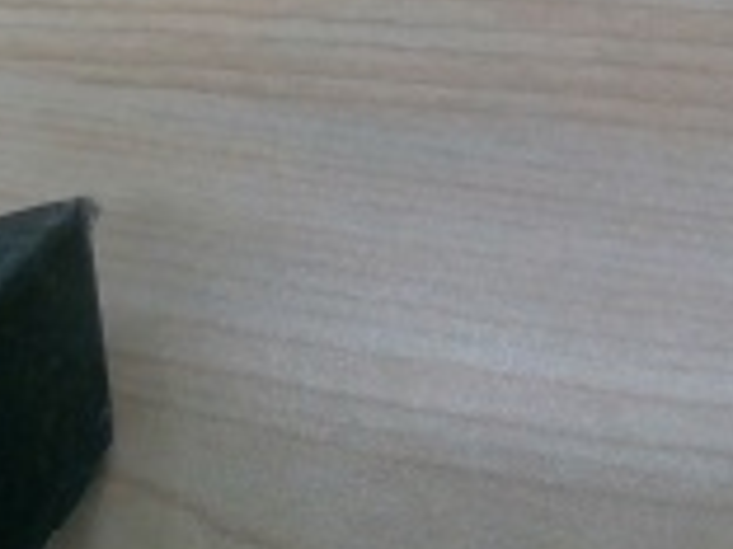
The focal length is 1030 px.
How do the spot at pixel <7, 546> and the spot at pixel <434, 274> compare, which is closer to the camera? Answer in a sentence.
Answer:
In this photo, of the spot at pixel <7, 546> and the spot at pixel <434, 274>, the one closer to the camera is the spot at pixel <7, 546>.
What's the distance between the spot at pixel <650, 44> and the spot at pixel <288, 124> (cm)? Roughly is fine. Answer in a sentence.
Answer:
Measured point to point, the spot at pixel <650, 44> and the spot at pixel <288, 124> are 4 cm apart.
The spot at pixel <622, 537> from the spot at pixel <589, 63>, distance (cm)? Roughly is fine. Answer in a sentence.
Answer:
The 3D distance between the spot at pixel <622, 537> and the spot at pixel <589, 63> comes to 5 cm.
What's the range from the camera to the spot at pixel <622, 537> (cm)? Roughly is fine. Answer in a sentence.
Answer:
The distance from the camera to the spot at pixel <622, 537> is 10 cm.
Find the distance between the spot at pixel <589, 63> and the camera. Answer in cm. Roughly is fine. Answer in a sentence.
Answer:
The camera sees the spot at pixel <589, 63> at a depth of 12 cm.
How much is the distance from the spot at pixel <434, 274> to the spot at pixel <7, 546> (cm)? Roughly is fine. Answer in a sentence.
Answer:
Taking depth into account, the spot at pixel <434, 274> and the spot at pixel <7, 546> are 5 cm apart.
From where this photo was taken, how far away is the spot at pixel <650, 44> (cm)? Roughly is fine. Answer in a sentence.
Answer:
The camera sees the spot at pixel <650, 44> at a depth of 12 cm.
